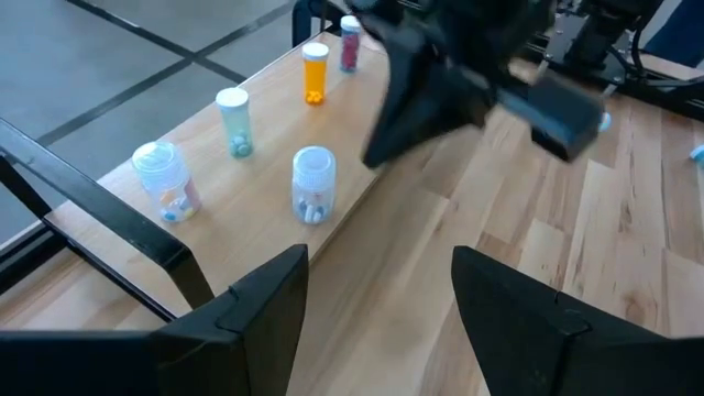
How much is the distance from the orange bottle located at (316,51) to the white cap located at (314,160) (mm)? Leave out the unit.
154
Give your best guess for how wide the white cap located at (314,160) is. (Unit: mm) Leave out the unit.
29
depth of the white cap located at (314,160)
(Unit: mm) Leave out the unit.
264
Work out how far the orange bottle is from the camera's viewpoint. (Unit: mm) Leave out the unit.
358
